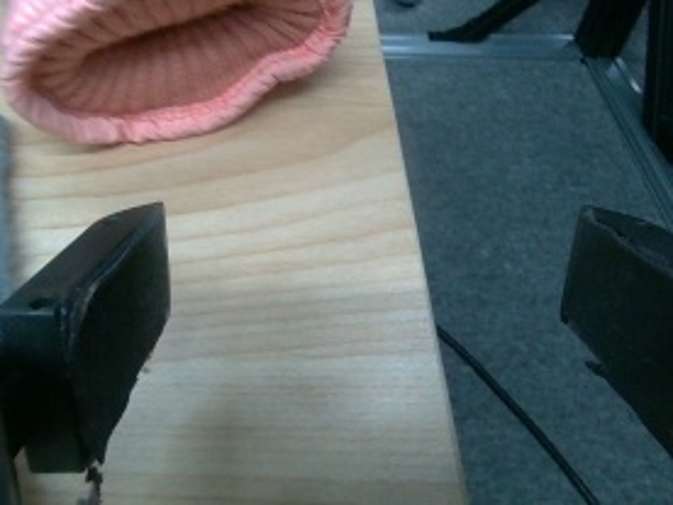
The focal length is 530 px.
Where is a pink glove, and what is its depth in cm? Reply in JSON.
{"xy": [171, 13], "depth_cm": 13.9}
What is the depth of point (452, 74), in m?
1.169
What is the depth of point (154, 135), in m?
0.160
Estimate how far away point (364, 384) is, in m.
0.116
